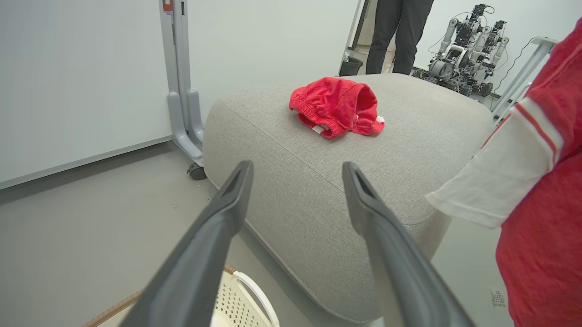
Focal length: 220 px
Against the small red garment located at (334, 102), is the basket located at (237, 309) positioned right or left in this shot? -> left
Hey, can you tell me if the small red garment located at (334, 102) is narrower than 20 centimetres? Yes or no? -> yes
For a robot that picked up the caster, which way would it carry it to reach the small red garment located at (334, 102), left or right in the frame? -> right
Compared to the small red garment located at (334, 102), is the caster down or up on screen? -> down
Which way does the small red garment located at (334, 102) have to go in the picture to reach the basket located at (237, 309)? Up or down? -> down
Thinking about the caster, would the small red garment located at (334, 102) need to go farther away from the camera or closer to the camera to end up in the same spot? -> farther
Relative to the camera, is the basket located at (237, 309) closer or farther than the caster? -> closer
